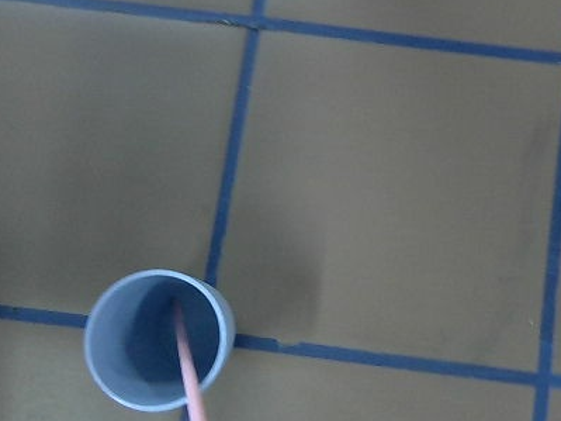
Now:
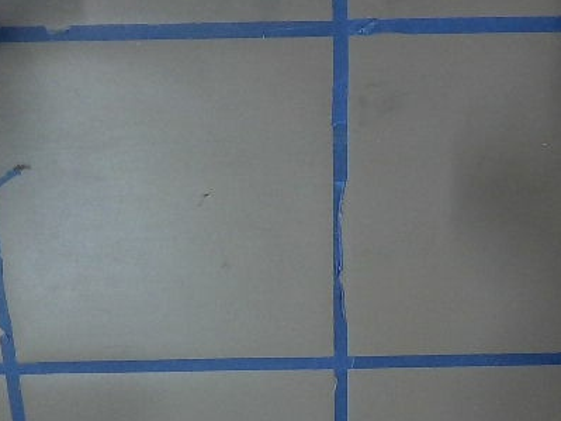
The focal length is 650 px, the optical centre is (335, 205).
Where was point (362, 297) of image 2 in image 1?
out of view
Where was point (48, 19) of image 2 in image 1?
[282, 334]
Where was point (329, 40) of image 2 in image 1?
[532, 389]
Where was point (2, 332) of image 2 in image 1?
out of view
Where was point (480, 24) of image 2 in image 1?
out of view
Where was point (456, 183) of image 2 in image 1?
out of view
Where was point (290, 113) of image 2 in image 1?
out of view
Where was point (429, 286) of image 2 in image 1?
out of view
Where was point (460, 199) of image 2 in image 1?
out of view
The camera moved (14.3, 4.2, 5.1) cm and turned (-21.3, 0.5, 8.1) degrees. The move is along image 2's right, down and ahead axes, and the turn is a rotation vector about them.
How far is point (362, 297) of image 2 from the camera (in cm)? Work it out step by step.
In image 1: out of view, so can't triangulate
Depth by eye ≈ 47.0 cm
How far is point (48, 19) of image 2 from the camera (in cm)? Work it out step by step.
In image 1: (282, 334)
Lens distortion: small
Without the rotation = (282, 334) rotated by (21.3, -0.5, -8.1) degrees = (278, 97)
Shift in x = 278 − 48 = 230 px
Pixels from centre = 278 − 335 = -57 px
Depth = (focal length × move right − pixels from centre × move ahead) / shift = (650 × 14.3 − (-57) × 5.1) / 230 = (9295 − (-290.7)) / 230 = 9585.7 / 230 = 41.7 cm
